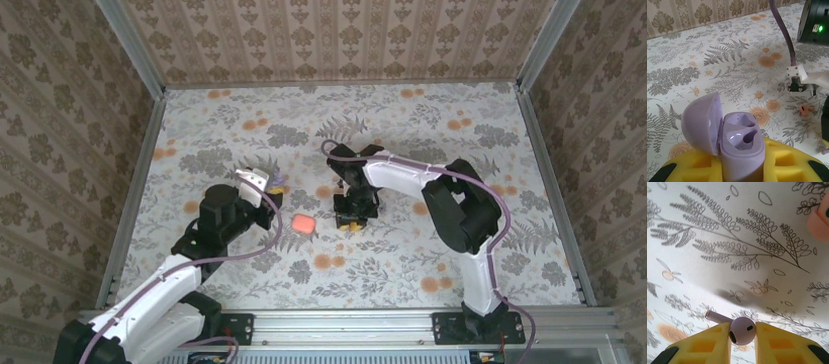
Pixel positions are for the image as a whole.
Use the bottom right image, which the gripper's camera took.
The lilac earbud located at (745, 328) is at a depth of 8cm.
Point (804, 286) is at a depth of 8cm.
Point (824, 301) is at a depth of 8cm.
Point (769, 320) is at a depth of 10cm.
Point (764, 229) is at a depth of 7cm.
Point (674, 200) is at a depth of 7cm.
